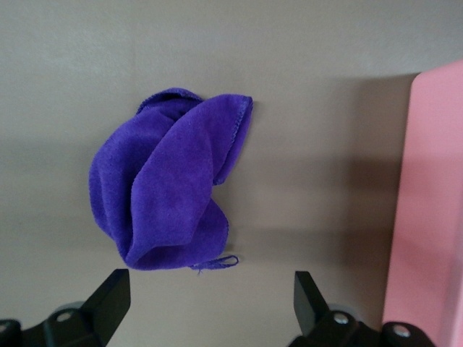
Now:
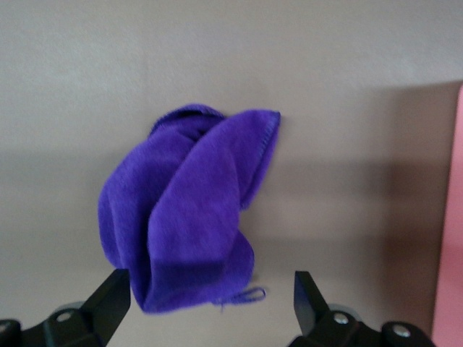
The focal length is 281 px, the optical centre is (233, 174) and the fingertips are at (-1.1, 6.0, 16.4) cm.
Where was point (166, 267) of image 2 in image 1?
[146, 226]
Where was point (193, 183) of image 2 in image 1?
[171, 156]
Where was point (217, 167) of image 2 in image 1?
[193, 143]
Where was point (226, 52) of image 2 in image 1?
[206, 42]
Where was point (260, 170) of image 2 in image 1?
[233, 149]
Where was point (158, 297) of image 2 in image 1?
[138, 250]
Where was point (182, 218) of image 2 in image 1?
[161, 185]
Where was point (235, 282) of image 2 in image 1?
[211, 249]
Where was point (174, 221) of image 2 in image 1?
[153, 187]
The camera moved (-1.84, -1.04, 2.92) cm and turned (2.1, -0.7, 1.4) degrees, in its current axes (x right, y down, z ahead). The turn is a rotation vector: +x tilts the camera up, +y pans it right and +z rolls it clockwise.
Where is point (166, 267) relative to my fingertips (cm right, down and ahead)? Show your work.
In image 1: (146, 226)
Lens distortion: small
Without the rotation = (146, 226) rotated by (-2.1, 0.7, -1.4) degrees = (151, 239)
Parallax in y = 239 - 267 = -28 px
Pixels from centre = 239 - 174 = 65 px
Depth = (focal length * move down - pixels from centre * move ahead) / parallax = (281 * (-1.04) - 65 * 2.92) / (-28) = (-292.24 - 189.8) / (-28) = -482.04 / (-28) = 17.2 cm
Right of the camera = (x - centre x) * depth / focal length = (166 - 233) * 17.2 / 281 = -4.1 cm
Down from the camera = (y - centre y) * depth / focal length = (267 - 174) * 17.2 / 281 = 5.7 cm
From the fingertips = (right, down, depth) - fingertips = (-4.1, 5.7, 17.2) - (-1.1, 6.0, 16.4) = (-3.0, -0.3, 0.8) cm
Is that point where the fingertips would close? maybe
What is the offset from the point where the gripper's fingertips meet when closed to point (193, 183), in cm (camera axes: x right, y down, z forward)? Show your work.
In image 1: (171, 156)
Lens distortion: small
Without the rotation = (171, 156) rotated by (-2.1, 0.7, -1.4) degrees = (174, 168)
Parallax in x = 174 - 193 = -19 px
Pixels from centre = 174 - 233 = -59 px
Depth = (focal length * move right - pixels from centre * move ahead) / parallax = (281 * (-1.84) - (-59) * 2.92) / (-19) = (-517.04 - (-172.28)) / (-19) = -344.76 / (-19) = 18.1 cm
Right of the camera = (x - centre x) * depth / focal length = (193 - 233) * 18.1 / 281 = -2.6 cm
Down from the camera = (y - centre y) * depth / focal length = (183 - 174) * 18.1 / 281 = 0.6 cm
From the fingertips = (right, down, depth) - fingertips = (-2.6, 0.6, 18.1) - (-1.1, 6.0, 16.4) = (-1.5, -5.4, 1.7) cm
Is that point where the fingertips would close? no
